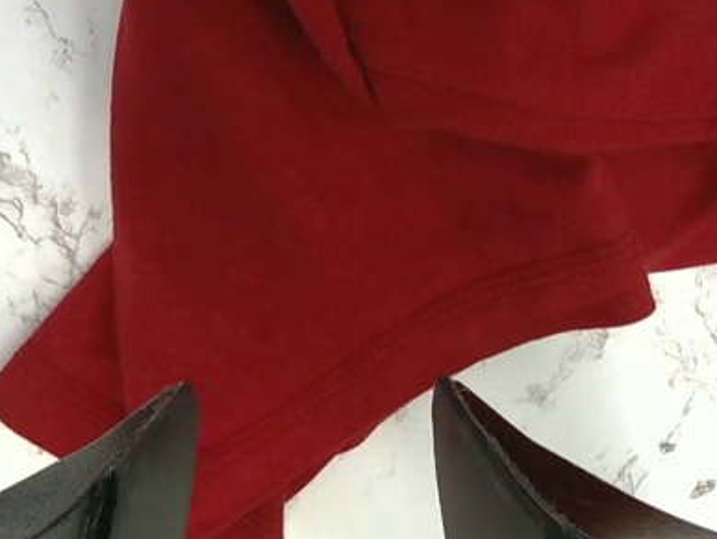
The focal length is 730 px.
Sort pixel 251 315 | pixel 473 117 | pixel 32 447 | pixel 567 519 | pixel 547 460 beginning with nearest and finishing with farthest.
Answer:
pixel 567 519
pixel 547 460
pixel 473 117
pixel 251 315
pixel 32 447

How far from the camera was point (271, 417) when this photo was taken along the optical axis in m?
0.23

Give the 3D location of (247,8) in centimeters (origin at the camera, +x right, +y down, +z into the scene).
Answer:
(-2.8, -6.5, 18.2)

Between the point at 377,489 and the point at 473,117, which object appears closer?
the point at 473,117

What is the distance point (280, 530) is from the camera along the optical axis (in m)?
0.24

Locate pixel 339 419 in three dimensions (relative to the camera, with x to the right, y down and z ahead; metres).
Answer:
(-0.006, 0.048, 0.230)

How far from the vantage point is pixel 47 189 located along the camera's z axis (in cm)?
21.7

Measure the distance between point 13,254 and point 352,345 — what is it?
11.0 cm

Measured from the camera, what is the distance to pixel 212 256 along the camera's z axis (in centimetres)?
20.7

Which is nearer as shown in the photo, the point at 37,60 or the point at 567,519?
the point at 567,519

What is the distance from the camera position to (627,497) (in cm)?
8.9

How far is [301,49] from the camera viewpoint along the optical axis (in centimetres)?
18.5

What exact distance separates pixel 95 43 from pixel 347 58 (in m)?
0.08

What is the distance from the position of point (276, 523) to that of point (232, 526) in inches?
0.65

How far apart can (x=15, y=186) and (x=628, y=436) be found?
0.730 feet

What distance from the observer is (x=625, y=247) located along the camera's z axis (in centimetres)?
19.0

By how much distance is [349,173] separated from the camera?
19.9 centimetres

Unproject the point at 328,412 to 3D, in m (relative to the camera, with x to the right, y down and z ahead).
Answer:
(-0.010, 0.045, 0.228)

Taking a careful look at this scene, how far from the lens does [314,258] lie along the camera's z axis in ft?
0.69

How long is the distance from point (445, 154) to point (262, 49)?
0.180 feet

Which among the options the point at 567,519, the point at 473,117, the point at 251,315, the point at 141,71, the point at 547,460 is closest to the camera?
the point at 567,519

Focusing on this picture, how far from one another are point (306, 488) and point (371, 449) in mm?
27

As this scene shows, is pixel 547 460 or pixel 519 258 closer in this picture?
pixel 547 460
